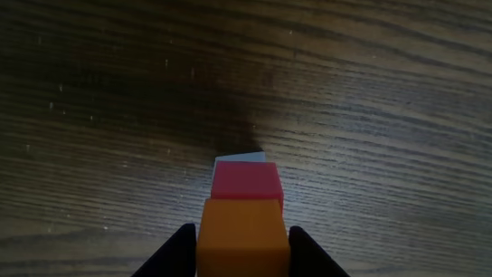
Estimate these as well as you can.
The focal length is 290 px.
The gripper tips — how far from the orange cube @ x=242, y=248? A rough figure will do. 2 centimeters
